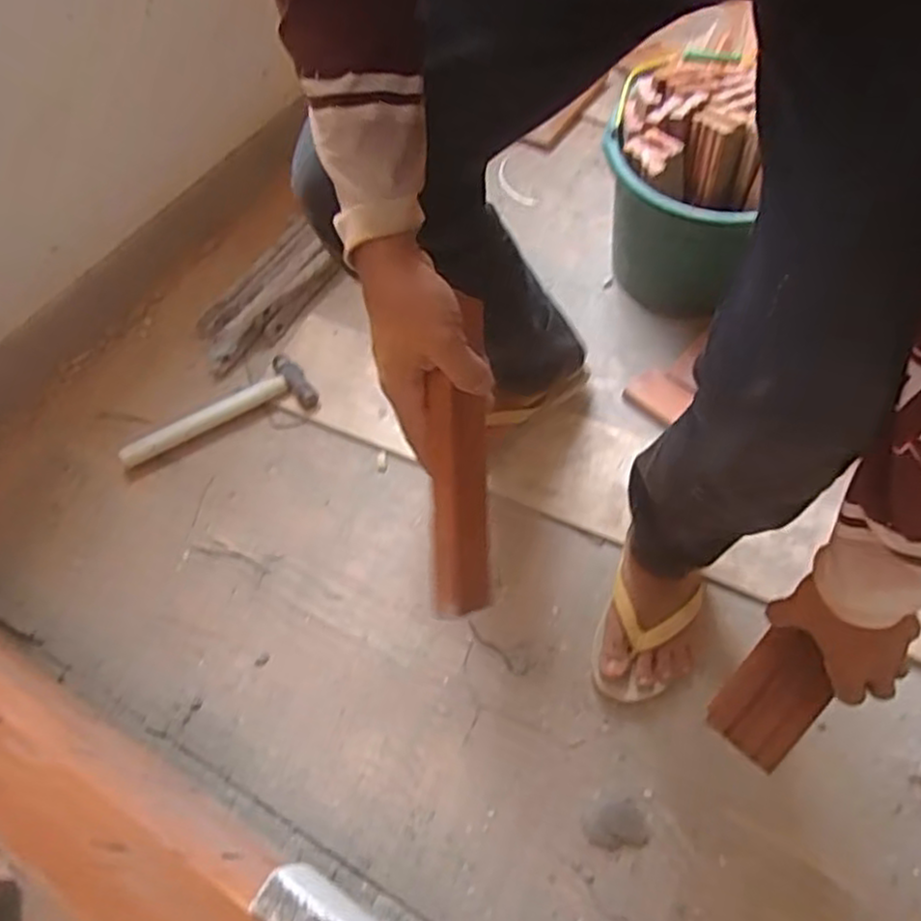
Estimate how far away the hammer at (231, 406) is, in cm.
96.8
